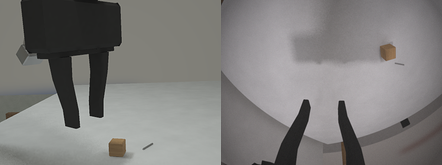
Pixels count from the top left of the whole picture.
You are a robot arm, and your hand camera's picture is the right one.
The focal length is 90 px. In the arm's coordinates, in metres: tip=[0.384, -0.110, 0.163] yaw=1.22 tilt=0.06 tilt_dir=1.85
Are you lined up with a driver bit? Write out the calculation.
Driver bit: pixel (399, 64)
Where the gripper would land: (325, 66)
Offset right in the image ≈ 0.184 m
Offset up in the image ≈ 0.015 m
Image right, in the arm's axes = (cos(yaw), sin(yaw)) = (cos(1.22), sin(1.22)) = (0.344, 0.939)
Image up, in the arm's axes = (-sin(yaw), cos(yaw)) = (-0.939, 0.344)
Move = offset right × image right + offset up × image up = 0.184 × (0.344, 0.939) + 0.015 × (-0.939, 0.344) = (0.049, 0.178) m
Goal = tip + move = (0.384, -0.110) + (0.049, 0.178) = (0.433, 0.068) m
Length of the move = √(0.049² + 0.178²) = 0.185 m
Lined up (within 0.02 m)? 0.185 ≥ 0.02, so no
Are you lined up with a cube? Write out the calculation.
Cube: pixel (387, 51)
Where the gripper would land: (325, 66)
Offset right in the image ≈ 0.119 m
Offset up in the image ≈ 0.049 m
Image right, in the arm's axes = (cos(yaw), sin(yaw)) = (cos(1.22), sin(1.22)) = (0.344, 0.939)
Image up, in the arm's axes = (-sin(yaw), cos(yaw)) = (-0.939, 0.344)
Move = offset right × image right + offset up × image up = 0.119 × (0.344, 0.939) + 0.049 × (-0.939, 0.344) = (-0.005, 0.129) m
Goal = tip + move = (0.384, -0.110) + (-0.005, 0.129) = (0.379, 0.019) m
Length of the move = √((-0.005)² + 0.129²) = 0.129 m
Lined up (within 0.02 m)? 0.129 ≥ 0.02, so no
